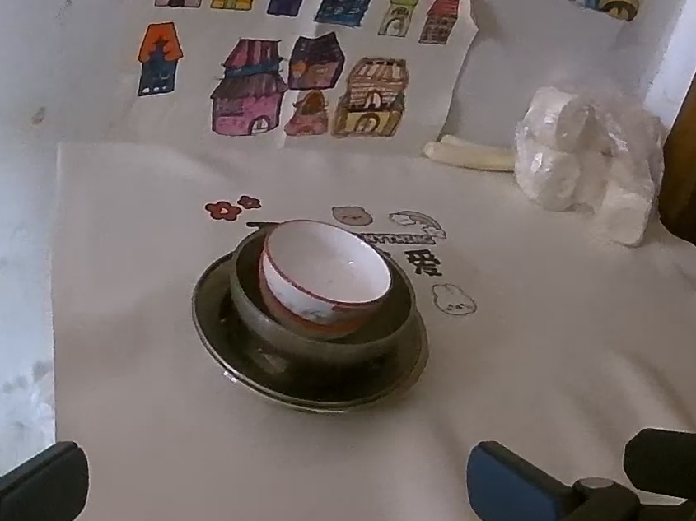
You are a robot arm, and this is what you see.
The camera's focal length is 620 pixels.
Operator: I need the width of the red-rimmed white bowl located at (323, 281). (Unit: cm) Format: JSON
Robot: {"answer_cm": 9}
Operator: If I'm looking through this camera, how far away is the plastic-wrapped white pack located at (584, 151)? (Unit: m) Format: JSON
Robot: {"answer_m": 0.68}
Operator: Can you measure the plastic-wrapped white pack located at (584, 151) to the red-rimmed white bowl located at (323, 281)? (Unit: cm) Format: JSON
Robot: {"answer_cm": 47}
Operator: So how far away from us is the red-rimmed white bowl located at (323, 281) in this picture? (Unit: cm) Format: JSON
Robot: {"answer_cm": 42}
